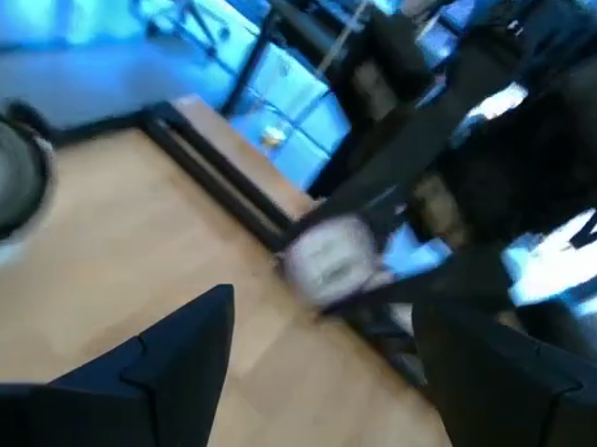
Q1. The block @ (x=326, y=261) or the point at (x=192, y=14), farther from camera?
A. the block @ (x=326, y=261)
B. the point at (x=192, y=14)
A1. B

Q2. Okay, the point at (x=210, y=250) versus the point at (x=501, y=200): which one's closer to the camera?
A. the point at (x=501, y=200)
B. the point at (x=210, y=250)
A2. A

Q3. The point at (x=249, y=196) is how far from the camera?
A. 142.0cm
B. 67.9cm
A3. B

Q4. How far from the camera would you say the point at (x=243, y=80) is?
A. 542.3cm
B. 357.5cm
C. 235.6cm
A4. C

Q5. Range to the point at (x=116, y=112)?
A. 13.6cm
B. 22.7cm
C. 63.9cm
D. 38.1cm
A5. C

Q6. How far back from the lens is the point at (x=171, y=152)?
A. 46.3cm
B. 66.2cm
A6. B

